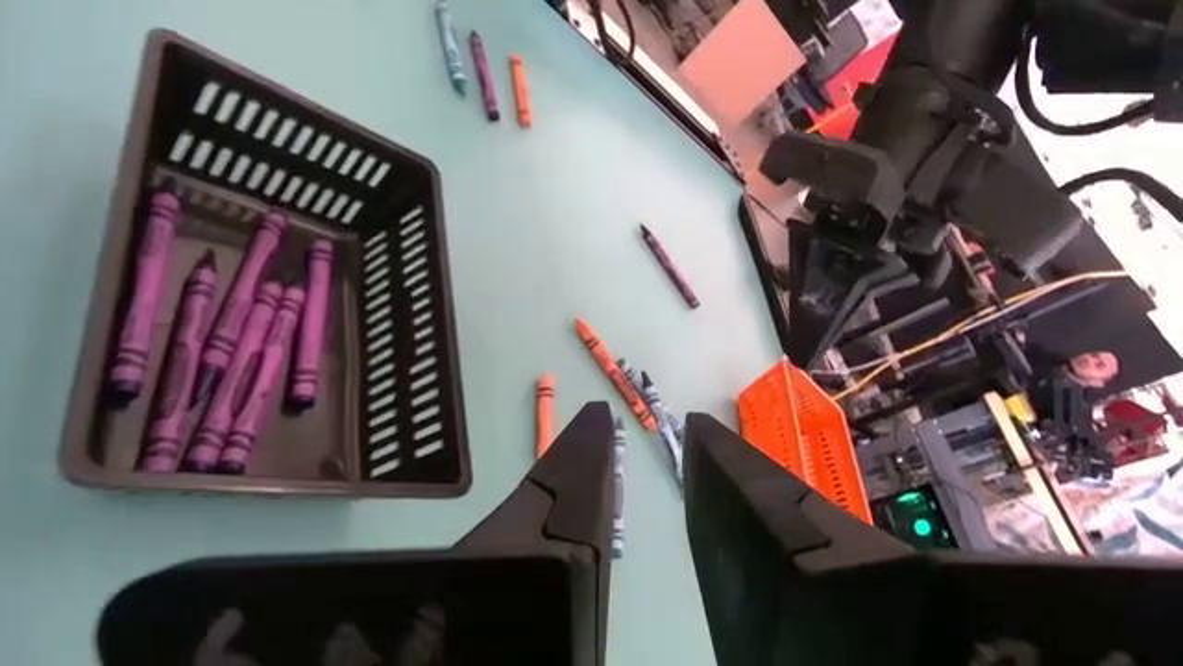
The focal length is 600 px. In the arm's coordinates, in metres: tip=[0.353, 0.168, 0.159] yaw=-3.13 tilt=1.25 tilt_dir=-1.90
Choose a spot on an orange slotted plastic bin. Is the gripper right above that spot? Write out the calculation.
Orange slotted plastic bin: at (790, 417)
Spot straight below the gripper: (276, 632)
Offset right in the image ≈ 0.314 m
Offset up in the image ≈ 0.218 m
Image right, in the arm's axes = (cos(yaw), sin(yaw)) = (cos(-3.13), sin(-3.13)) = (-1.000, -0.012)
Image up, in the arm's axes = (-sin(yaw), cos(yaw)) = (0.012, -1.000)
Move = offset right × image right + offset up × image up = 0.314 × (-1.000, -0.012) + 0.218 × (0.012, -1.000) = (-0.311, -0.222) m
New position = tip + move = (0.353, 0.168) + (-0.311, -0.222) = (0.042, -0.054) m
Length of the move = √((-0.311)² + (-0.222)²) = 0.382 m
Lined up (within 0.02 m)? 0.382 ≥ 0.02, so no
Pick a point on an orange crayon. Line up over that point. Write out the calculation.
Orange crayon: at (588, 339)
Spot straight below the gripper: (276, 632)
Offset right in the image ≈ 0.131 m
Offset up in the image ≈ 0.212 m
Image right, in the arm's axes = (cos(yaw), sin(yaw)) = (cos(-3.13), sin(-3.13)) = (-1.000, -0.012)
Image up, in the arm's axes = (-sin(yaw), cos(yaw)) = (0.012, -1.000)
Move = offset right × image right + offset up × image up = 0.131 × (-1.000, -0.012) + 0.212 × (0.012, -1.000) = (-0.128, -0.214) m
New position = tip + move = (0.353, 0.168) + (-0.128, -0.214) = (0.225, -0.046) m
Length of the move = √((-0.128)² + (-0.214)²) = 0.249 m
Lined up already (within 0.02 m)? 0.249 ≥ 0.02, so no
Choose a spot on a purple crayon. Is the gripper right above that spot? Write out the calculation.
Purple crayon: at (161, 443)
Spot straight below the gripper: (276, 632)
Offset right in the image ≈ -0.058 m
Offset up in the image ≈ 0.040 m
Image right, in the arm's axes = (cos(yaw), sin(yaw)) = (cos(-3.13), sin(-3.13)) = (-1.000, -0.012)
Image up, in the arm's axes = (-sin(yaw), cos(yaw)) = (0.012, -1.000)
Move = offset right × image right + offset up × image up = -0.058 × (-1.000, -0.012) + 0.040 × (0.012, -1.000) = (0.058, -0.039) m
New position = tip + move = (0.353, 0.168) + (0.058, -0.039) = (0.411, 0.129) m
Length of the move = √(0.058² + (-0.039)²) = 0.070 m
Lined up (within 0.02 m)? 0.070 ≥ 0.02, so no
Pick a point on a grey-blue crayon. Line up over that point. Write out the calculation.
Grey-blue crayon: at (453, 63)
Spot straight below the gripper: (276, 632)
Offset right in the image ≈ -0.022 m, ignoring height (the point only appears right of the landing spot because of the viewpoint)
Offset up in the image ≈ 0.365 m
Image right, in the arm's axes = (cos(yaw), sin(yaw)) = (cos(-3.13), sin(-3.13)) = (-1.000, -0.012)
Image up, in the arm's axes = (-sin(yaw), cos(yaw)) = (0.012, -1.000)
Move = offset right × image right + offset up × image up = -0.022 × (-1.000, -0.012) + 0.365 × (0.012, -1.000) = (0.026, -0.365) m
New position = tip + move = (0.353, 0.168) + (0.026, -0.365) = (0.379, -0.197) m
Length of the move = √(0.026² + (-0.365)²) = 0.366 m
Lined up already (within 0.02 m)? 0.366 ≥ 0.02, so no
